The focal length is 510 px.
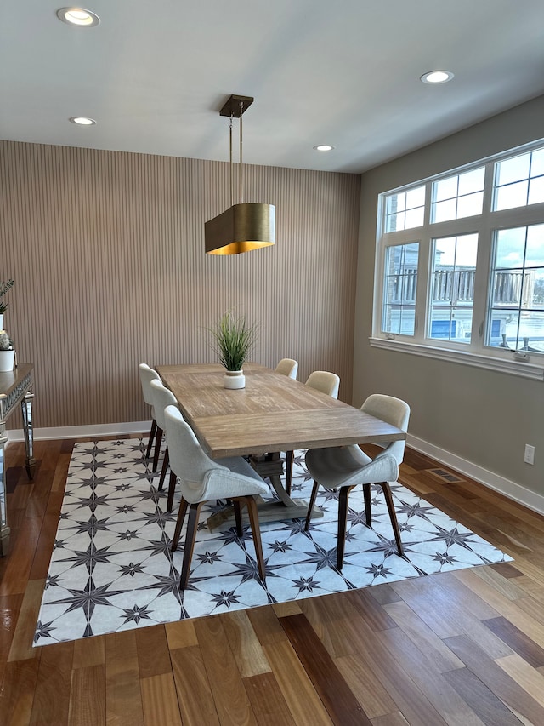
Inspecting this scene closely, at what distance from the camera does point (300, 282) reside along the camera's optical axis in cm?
526

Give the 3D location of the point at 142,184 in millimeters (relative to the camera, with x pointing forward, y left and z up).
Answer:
(4633, 1185, 1632)

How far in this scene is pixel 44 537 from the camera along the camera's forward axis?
2.80m

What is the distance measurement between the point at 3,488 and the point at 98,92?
2.38 metres

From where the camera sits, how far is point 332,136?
157 inches

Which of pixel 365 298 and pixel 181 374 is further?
pixel 365 298

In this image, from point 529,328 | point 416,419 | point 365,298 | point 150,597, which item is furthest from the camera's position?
point 365,298

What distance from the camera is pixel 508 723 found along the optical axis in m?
1.63

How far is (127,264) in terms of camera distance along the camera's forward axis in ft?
15.4

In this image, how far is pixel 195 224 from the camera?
190 inches

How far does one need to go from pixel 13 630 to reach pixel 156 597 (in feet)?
1.89

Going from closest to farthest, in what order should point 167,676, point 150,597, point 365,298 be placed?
point 167,676, point 150,597, point 365,298

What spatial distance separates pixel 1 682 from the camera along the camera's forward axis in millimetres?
1771

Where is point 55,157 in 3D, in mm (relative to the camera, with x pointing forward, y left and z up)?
(4379, 1869, 1770)

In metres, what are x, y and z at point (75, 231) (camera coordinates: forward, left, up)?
(4.52, 1.75, 1.17)

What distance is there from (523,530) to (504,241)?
6.34 feet

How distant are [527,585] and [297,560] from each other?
1101mm

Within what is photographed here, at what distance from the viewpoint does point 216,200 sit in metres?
4.86

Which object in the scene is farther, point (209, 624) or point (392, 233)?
point (392, 233)

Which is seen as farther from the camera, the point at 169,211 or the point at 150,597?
the point at 169,211

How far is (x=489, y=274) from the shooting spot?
12.1ft

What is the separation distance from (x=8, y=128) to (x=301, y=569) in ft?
12.5

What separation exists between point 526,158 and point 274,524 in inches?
114
